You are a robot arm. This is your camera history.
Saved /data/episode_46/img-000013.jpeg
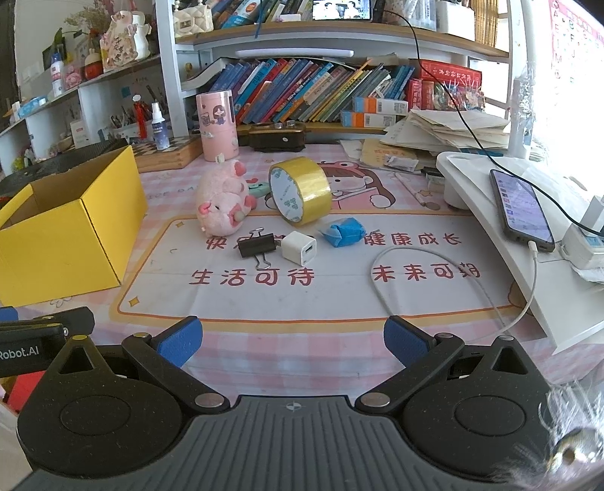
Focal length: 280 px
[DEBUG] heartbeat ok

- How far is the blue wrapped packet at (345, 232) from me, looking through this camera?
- 321 mm
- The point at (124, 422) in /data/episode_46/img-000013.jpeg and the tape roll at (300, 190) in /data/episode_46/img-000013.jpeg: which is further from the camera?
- the tape roll at (300, 190) in /data/episode_46/img-000013.jpeg
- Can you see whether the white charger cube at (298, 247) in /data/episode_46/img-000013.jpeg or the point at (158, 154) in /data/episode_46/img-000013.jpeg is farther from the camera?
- the point at (158, 154) in /data/episode_46/img-000013.jpeg
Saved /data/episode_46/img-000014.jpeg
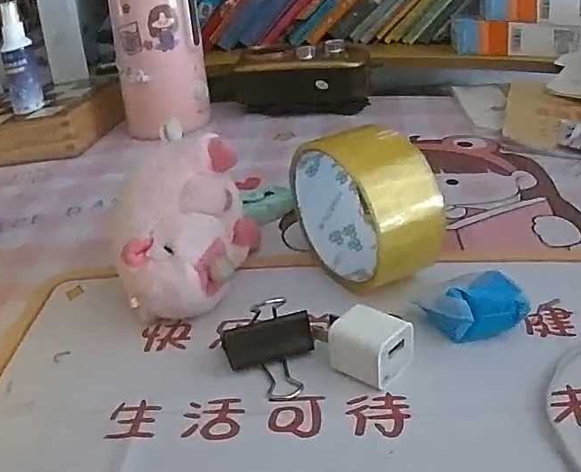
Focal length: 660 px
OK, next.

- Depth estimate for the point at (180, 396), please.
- 295 mm
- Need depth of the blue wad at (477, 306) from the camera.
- 304 mm
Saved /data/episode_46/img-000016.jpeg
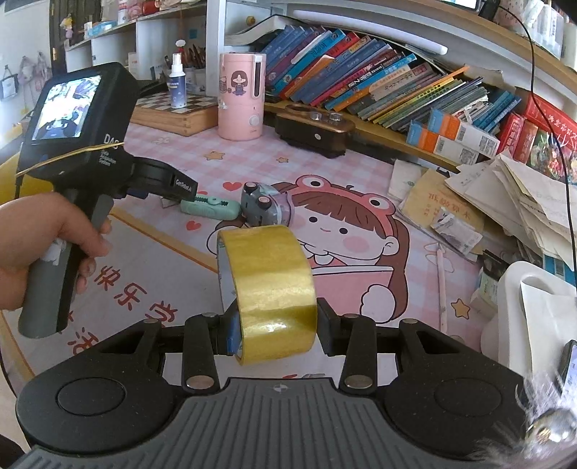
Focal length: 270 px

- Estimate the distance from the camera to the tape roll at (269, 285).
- 121 mm
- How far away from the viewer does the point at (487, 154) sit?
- 365 mm
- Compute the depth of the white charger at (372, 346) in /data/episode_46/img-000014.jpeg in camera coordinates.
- 278 mm
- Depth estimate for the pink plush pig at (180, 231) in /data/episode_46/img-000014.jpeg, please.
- 333 mm
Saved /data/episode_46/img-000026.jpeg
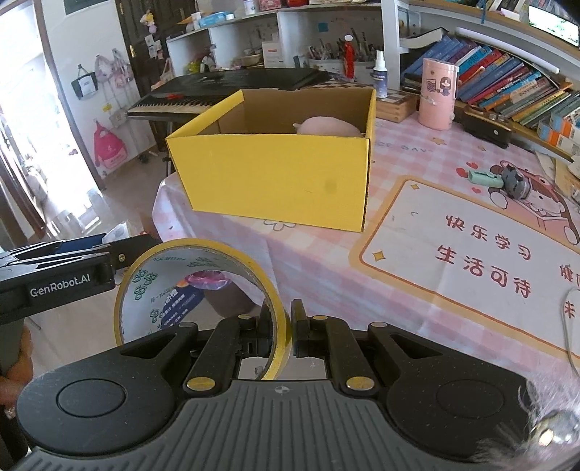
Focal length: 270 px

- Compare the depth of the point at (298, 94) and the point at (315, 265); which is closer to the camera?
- the point at (315, 265)
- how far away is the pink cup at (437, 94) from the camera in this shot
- 448 mm
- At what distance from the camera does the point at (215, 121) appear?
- 379 mm
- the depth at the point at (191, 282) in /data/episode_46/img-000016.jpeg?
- 226 mm
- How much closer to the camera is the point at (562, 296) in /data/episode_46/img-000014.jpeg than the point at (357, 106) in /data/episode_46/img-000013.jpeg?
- 304 mm
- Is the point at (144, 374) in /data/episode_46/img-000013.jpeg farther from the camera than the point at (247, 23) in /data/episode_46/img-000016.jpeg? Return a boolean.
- false
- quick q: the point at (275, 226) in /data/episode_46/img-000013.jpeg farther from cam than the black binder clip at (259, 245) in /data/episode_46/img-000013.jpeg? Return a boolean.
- true
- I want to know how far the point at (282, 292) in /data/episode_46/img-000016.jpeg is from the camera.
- 122 mm
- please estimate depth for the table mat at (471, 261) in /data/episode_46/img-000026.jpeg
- 252 mm
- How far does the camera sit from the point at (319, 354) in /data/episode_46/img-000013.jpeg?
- 218 mm
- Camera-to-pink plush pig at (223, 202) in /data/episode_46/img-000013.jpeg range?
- 334 mm
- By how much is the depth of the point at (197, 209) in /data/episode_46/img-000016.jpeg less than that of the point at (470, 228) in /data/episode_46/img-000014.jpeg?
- 127 mm
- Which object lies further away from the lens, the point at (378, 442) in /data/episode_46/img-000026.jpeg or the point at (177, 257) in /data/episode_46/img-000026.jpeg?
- the point at (177, 257) in /data/episode_46/img-000026.jpeg
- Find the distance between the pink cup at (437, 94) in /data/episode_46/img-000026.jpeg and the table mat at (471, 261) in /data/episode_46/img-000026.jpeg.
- 409 mm
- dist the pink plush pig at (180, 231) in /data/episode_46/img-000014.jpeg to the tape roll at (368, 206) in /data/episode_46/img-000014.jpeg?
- 94 mm
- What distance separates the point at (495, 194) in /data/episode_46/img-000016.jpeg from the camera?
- 309 mm
